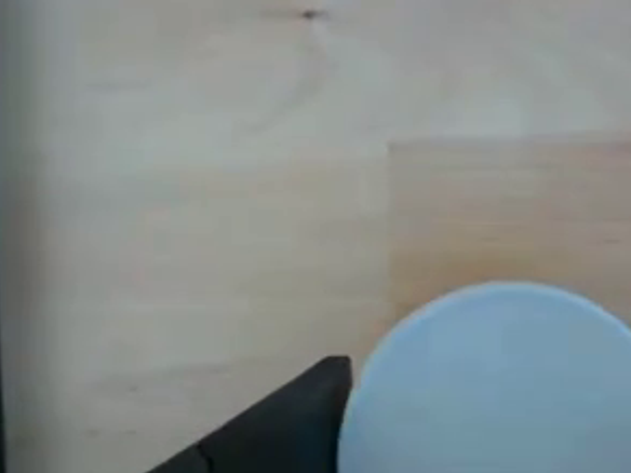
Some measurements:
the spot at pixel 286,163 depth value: 155 millimetres.
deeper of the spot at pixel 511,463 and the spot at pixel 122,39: The spot at pixel 122,39.
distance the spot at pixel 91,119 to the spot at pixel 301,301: 60 millimetres.
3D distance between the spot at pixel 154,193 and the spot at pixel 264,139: 26 millimetres.
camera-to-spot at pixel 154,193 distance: 159 millimetres.
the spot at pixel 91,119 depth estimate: 162 millimetres.
